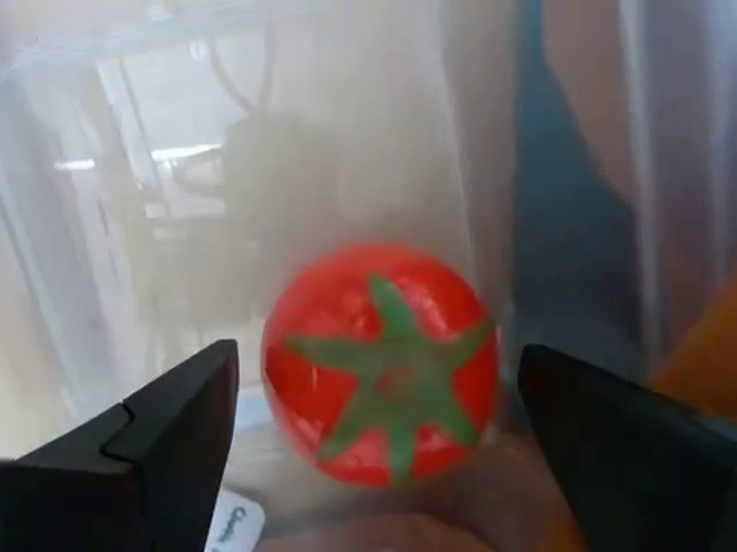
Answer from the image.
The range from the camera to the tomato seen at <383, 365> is 101 millimeters.
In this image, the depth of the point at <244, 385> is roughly 149 millimeters.
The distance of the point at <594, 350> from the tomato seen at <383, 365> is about 92 millimeters.
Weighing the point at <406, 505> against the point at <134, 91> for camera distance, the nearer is the point at <134, 91>.
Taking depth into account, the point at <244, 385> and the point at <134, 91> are 89 millimeters apart.
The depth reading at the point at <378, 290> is 103 millimeters.
